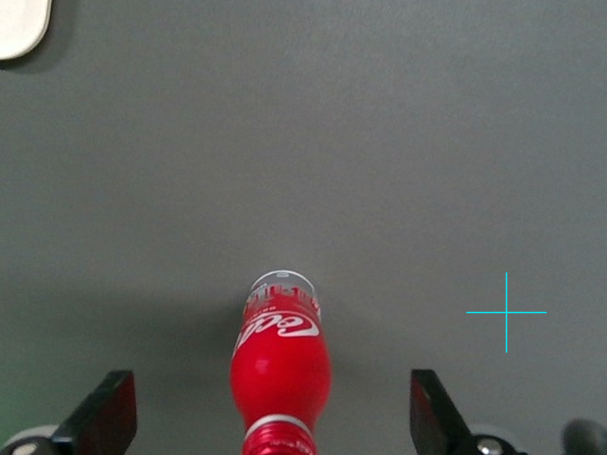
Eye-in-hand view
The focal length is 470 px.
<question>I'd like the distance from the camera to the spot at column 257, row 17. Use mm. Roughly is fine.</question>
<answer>305</answer>
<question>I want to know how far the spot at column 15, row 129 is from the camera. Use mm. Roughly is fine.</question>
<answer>309</answer>
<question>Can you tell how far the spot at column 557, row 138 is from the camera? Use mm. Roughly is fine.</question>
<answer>331</answer>
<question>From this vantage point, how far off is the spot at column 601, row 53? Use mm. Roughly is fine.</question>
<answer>321</answer>
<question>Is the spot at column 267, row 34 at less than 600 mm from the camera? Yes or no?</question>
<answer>Yes</answer>
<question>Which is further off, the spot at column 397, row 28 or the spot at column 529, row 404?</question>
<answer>spot at column 529, row 404</answer>
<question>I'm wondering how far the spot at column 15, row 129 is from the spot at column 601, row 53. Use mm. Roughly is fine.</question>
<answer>404</answer>
